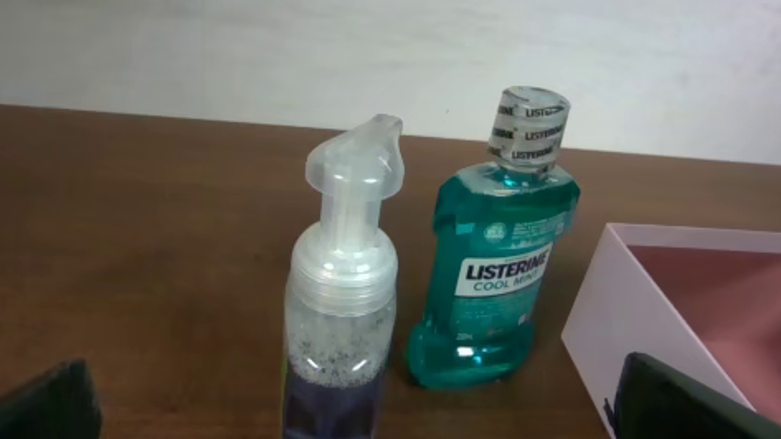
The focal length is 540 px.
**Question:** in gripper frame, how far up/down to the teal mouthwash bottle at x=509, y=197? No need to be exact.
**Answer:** 4 cm down

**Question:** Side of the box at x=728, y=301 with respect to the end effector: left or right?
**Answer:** Right

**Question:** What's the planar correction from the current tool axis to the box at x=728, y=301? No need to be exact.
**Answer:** 24 cm right; 14 cm down

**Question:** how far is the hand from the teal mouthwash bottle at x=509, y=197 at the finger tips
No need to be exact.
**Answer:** 17 cm

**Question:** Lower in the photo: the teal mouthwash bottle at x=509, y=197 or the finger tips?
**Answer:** The finger tips

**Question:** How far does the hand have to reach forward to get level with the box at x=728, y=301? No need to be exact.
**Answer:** 21 cm

